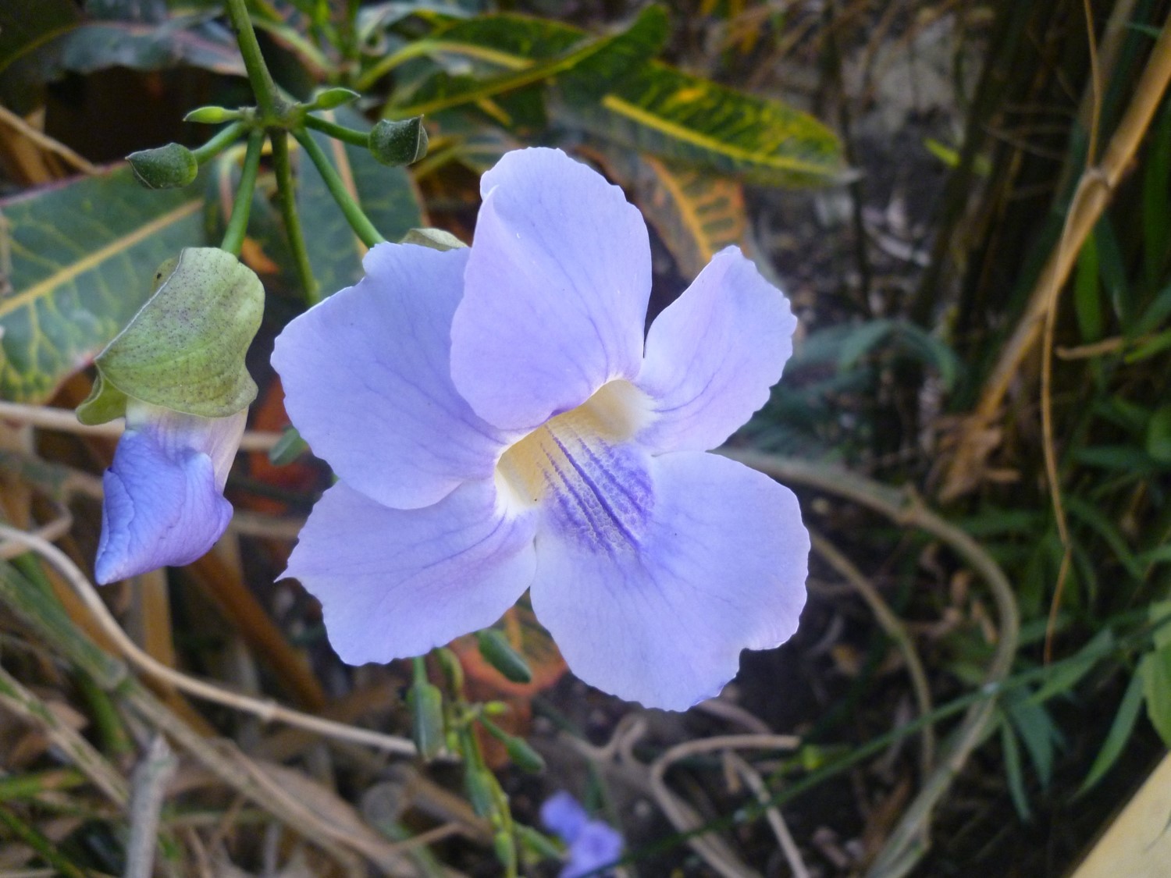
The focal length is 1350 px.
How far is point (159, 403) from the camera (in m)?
0.17
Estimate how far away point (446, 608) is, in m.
0.18
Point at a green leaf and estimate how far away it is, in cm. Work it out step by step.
Location: (566, 67)
Edge pixels: (388, 109), (664, 39)
Span in pixels = √((664 − 388)² + (109 − 39)²) = 285 px
True span ≈ 6.0 cm
Distance = focal length × true span / span in pixels = 1350 × 6.0 / 285 = 28.4 cm
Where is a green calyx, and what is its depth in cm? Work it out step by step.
Location: (183, 341)
Edge pixels: (101, 423), (250, 271)
Span in pixels = √((250 − 101)² + (423 − 271)²) = 213 px
True span ≈ 2.8 cm
Distance = focal length × true span / span in pixels = 1350 × 2.8 / 213 = 17.7 cm
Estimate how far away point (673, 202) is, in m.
0.31
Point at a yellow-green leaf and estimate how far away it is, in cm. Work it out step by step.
Location: (655, 103)
Edge pixels: (437, 30), (845, 173)
Span in pixels = √((845 − 437)² + (173 − 30)²) = 432 px
True span ≈ 9.7 cm
Distance = focal length × true span / span in pixels = 1350 × 9.7 / 432 = 30.3 cm
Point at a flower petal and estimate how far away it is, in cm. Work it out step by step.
Location: (549, 289)
Edge pixels: (524, 428), (573, 161)
Span in pixels = √((573 − 524)² + (428 − 161)²) = 271 px
True span ≈ 3.4 cm
Distance = focal length × true span / span in pixels = 1350 × 3.4 / 271 = 16.9 cm
